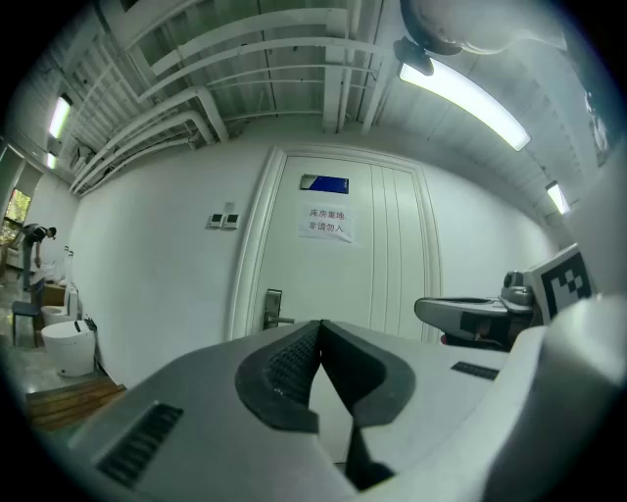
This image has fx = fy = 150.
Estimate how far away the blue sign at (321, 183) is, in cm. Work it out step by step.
Actual span ~ 28.4 cm
Opposite edges: (301, 181), (348, 186)
Apparent span = sqrt((348 - 301)**2 + (186 - 181)**2) = 47 px
Depth = focal length * actual span / apparent span = 150 * 28.4 / 47 = 90.6 cm
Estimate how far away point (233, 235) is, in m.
0.75
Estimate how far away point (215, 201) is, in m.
0.81
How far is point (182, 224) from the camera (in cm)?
77.5
